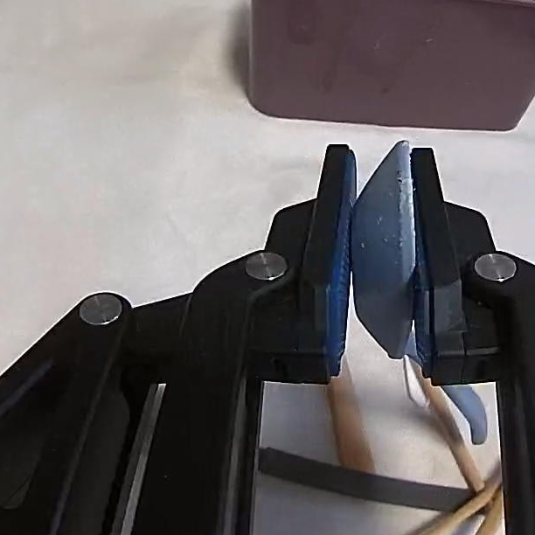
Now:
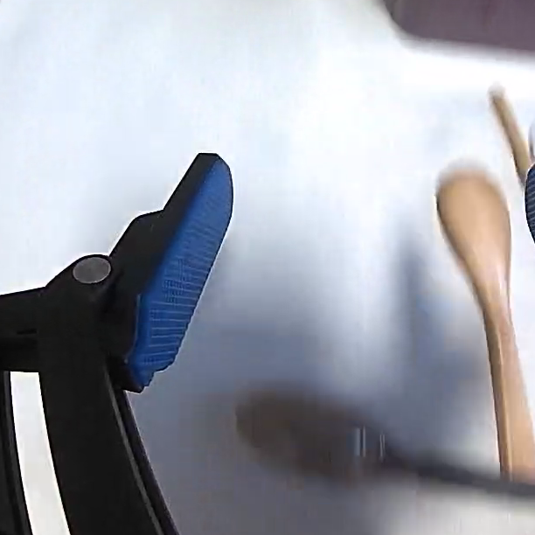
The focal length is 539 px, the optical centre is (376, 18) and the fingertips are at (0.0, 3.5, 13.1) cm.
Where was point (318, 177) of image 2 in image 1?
[183, 236]
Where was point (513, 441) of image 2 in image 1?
[349, 449]
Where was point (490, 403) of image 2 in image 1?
[328, 416]
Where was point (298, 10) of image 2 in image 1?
[168, 92]
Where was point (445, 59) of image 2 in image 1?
[294, 132]
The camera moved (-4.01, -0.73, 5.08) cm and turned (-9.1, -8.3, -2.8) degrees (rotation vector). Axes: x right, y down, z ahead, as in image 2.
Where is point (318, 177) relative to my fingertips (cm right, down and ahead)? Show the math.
Match in image 1: (183, 236)
Lens distortion: too large to triangulate
Depth by eye ≈ 21.4 cm
Right of the camera ≈ -2.4 cm
Down from the camera ≈ 6.5 cm
From the fingertips = (right, down, depth) − fingertips = (-2.4, 6.5, 21.4) − (0.0, 3.5, 13.1) = (-2.4, 3.0, 8.3) cm
Would closing now pinch that exact spot? no
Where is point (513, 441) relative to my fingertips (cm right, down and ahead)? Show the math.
Match in image 1: (349, 449)
Lens distortion: too large to triangulate
Depth by eye ≈ 14.3 cm
Right of the camera ≈ 4.9 cm
Down from the camera ≈ 15.0 cm
From the fingertips = (right, down, depth) − fingertips = (4.9, 15.0, 14.3) − (0.0, 3.5, 13.1) = (4.9, 11.5, 1.2) cm
Would closing now pinch that exact spot? no
